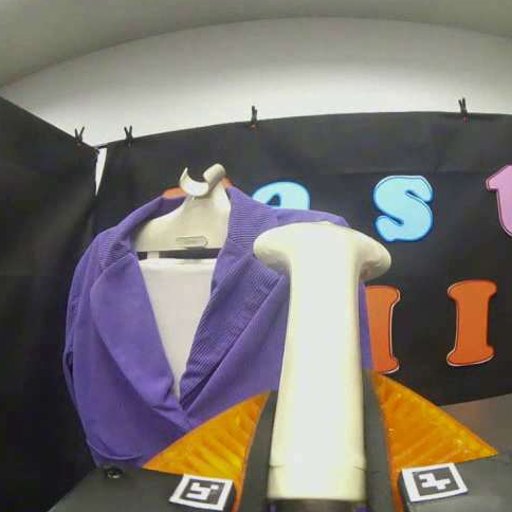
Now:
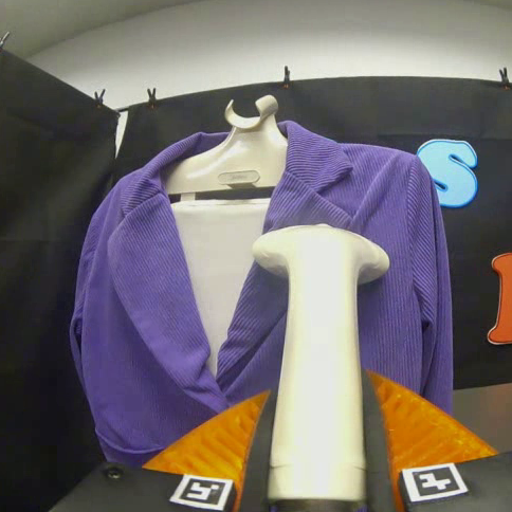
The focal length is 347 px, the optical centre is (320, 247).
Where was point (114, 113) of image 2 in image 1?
[94, 150]
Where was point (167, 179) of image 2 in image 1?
[135, 239]
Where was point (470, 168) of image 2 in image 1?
[425, 202]
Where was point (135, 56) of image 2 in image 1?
[113, 90]
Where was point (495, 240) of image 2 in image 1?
[451, 270]
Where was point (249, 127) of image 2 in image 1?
[200, 194]
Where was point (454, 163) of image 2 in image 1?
[410, 198]
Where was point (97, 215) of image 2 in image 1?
[80, 267]
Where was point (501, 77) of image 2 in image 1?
[460, 108]
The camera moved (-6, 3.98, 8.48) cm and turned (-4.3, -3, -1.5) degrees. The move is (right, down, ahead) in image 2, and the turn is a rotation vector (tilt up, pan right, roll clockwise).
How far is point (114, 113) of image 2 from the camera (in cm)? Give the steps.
Match in image 1: (94, 150)
Lens distortion: too large to triangulate
Depth by eye ≈ 121.0 cm
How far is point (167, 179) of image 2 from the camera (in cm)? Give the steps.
Match in image 1: (135, 239)
Lens distortion: too large to triangulate
Depth by eye ≈ 39.7 cm
